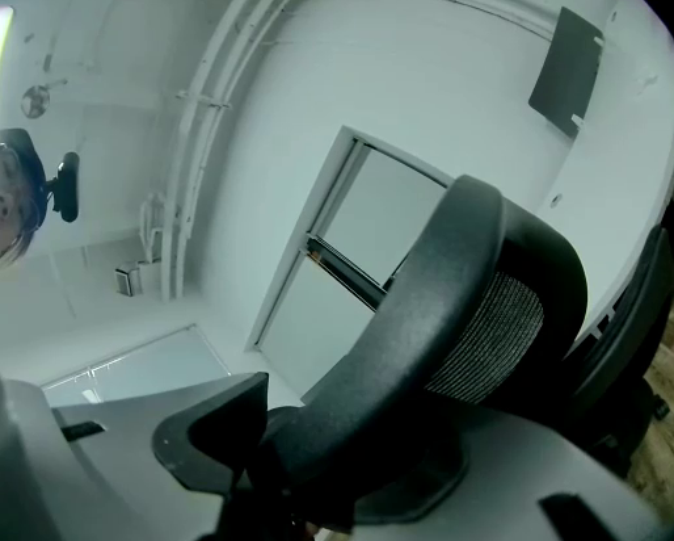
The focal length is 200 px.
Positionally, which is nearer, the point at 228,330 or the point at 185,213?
the point at 185,213

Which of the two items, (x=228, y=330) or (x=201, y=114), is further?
(x=228, y=330)

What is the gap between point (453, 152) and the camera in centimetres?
76.4

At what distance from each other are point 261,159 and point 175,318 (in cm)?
184.7

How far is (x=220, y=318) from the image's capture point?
1963 millimetres

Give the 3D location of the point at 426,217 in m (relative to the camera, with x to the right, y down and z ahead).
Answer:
(0.497, -0.293, 1.051)

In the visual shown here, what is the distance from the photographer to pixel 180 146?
1061mm

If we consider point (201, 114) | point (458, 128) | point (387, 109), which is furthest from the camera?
point (201, 114)

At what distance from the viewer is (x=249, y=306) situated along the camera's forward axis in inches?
64.28

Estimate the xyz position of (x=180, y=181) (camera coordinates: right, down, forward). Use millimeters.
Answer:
(-1296, -774, 1299)

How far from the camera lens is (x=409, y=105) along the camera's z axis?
79.1 centimetres

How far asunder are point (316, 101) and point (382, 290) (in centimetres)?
123.0

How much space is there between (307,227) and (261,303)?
0.737 m

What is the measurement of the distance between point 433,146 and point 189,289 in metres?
2.689

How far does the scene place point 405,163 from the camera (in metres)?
1.035

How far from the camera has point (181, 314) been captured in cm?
177.0

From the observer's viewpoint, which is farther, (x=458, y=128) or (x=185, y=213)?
(x=185, y=213)

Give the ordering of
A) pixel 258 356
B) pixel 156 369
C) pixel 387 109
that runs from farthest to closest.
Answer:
pixel 258 356, pixel 156 369, pixel 387 109

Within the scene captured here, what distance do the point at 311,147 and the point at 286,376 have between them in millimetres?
1981

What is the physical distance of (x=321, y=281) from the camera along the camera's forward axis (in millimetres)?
1397

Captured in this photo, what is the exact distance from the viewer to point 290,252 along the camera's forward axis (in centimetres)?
138.1

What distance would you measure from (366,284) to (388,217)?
44.8 cm

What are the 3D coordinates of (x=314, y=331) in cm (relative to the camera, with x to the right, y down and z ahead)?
(-17.7, 48.4, 151.7)
